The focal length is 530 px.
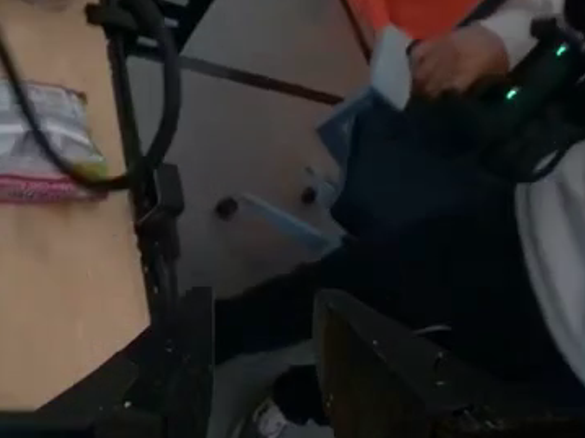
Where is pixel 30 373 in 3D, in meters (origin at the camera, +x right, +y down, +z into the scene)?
(-0.187, 0.111, 0.353)

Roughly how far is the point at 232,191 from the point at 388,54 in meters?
0.811

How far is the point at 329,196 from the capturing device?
4.351 feet

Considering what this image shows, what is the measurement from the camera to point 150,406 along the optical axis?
0.192ft

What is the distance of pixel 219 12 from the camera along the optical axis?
231.0 centimetres

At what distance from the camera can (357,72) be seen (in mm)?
2784

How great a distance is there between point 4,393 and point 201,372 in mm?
324

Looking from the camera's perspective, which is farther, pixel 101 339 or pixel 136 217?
pixel 136 217

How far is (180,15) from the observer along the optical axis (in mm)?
801

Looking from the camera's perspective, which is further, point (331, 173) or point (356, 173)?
point (331, 173)

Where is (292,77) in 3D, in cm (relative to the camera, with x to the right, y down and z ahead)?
(-0.8, -63.9, 240.4)

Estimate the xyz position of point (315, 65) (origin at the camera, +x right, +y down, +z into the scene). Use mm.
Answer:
(101, -734, 2569)

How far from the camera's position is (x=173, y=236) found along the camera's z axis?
44.4 cm

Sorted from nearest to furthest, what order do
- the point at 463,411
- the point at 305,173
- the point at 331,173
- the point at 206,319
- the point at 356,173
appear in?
the point at 463,411 → the point at 206,319 → the point at 356,173 → the point at 331,173 → the point at 305,173

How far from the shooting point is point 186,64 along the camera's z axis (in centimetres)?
200.9

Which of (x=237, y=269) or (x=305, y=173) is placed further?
(x=305, y=173)

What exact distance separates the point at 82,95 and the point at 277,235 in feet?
4.542

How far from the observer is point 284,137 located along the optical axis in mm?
2145

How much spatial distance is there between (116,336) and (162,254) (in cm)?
8.0

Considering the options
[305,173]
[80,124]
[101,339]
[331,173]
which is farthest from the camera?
[305,173]

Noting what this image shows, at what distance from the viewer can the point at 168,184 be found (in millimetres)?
440

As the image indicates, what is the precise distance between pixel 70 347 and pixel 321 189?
103.3 centimetres

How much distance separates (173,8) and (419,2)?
7.755 ft
